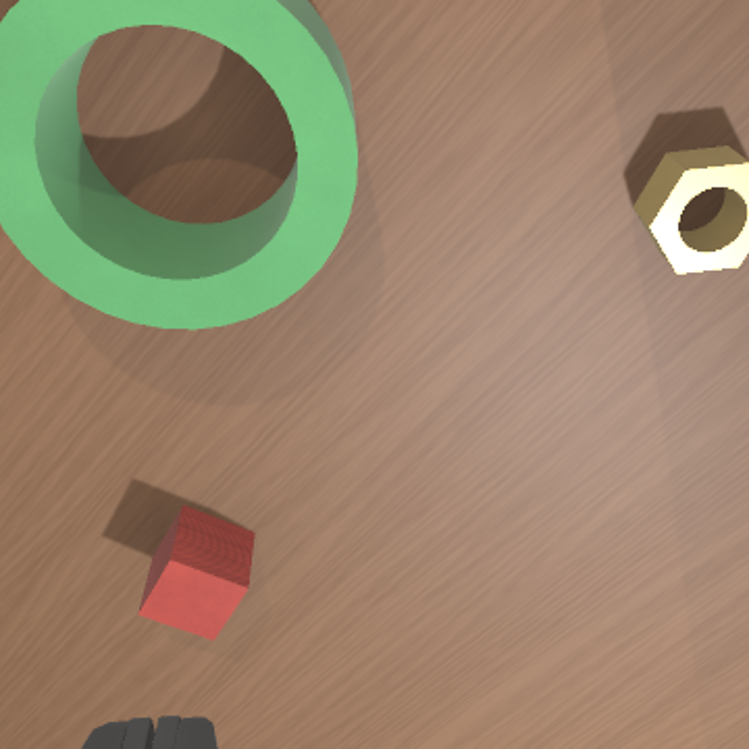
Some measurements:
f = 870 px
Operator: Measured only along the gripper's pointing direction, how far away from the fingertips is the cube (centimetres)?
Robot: 20.8 centimetres
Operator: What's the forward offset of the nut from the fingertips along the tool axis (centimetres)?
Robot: 23.1 centimetres
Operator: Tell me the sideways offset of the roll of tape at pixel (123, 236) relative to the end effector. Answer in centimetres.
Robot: 5.3 centimetres left
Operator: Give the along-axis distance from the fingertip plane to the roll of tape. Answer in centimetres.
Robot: 21.2 centimetres
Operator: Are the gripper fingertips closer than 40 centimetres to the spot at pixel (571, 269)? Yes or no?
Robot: Yes
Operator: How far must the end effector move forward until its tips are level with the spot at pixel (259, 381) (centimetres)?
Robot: 24.2 centimetres
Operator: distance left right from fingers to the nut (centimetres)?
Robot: 16.0 centimetres right
